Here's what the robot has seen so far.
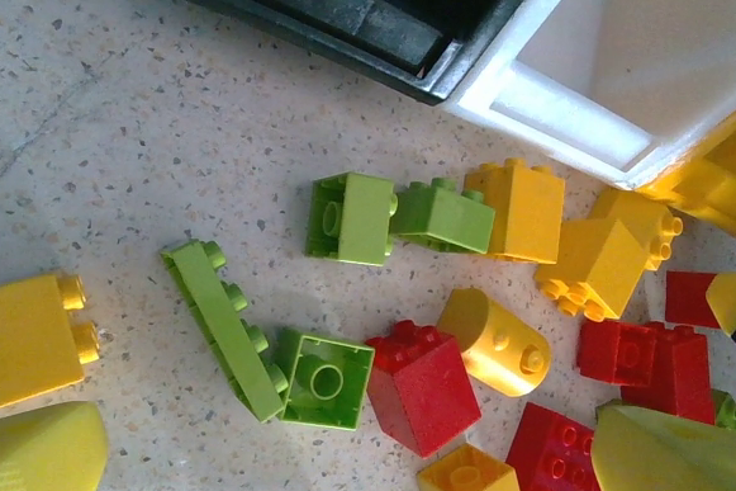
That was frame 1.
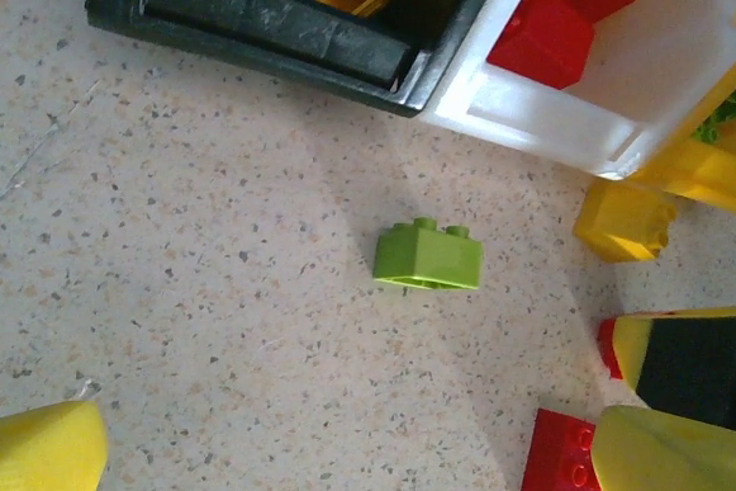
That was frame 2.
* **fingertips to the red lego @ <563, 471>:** Right 0.098 m, down 0.118 m, forward 0.086 m
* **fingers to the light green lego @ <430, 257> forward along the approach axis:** 0.098 m
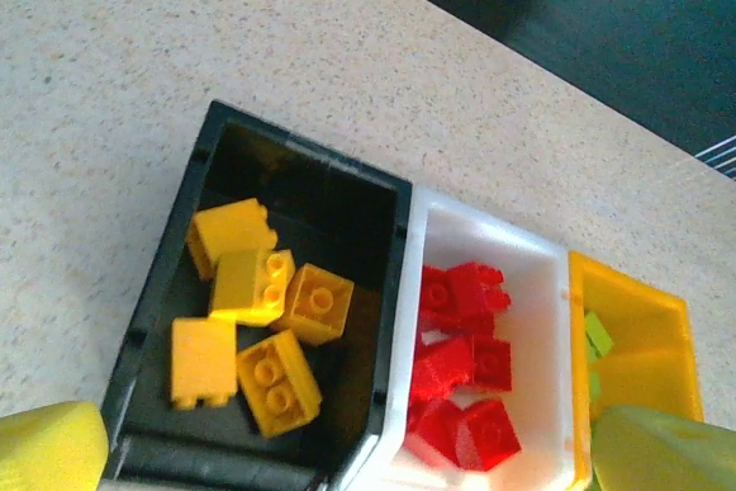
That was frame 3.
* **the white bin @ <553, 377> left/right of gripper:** Right
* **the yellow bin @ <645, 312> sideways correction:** Right 0.223 m
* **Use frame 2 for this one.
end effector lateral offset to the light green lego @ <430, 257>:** Right 0.031 m
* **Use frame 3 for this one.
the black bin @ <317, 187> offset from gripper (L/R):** Left 0.019 m
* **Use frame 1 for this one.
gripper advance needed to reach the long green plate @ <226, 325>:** 0.059 m
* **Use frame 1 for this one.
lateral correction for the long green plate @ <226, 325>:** Left
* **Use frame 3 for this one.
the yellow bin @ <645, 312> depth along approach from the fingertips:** 0.241 m
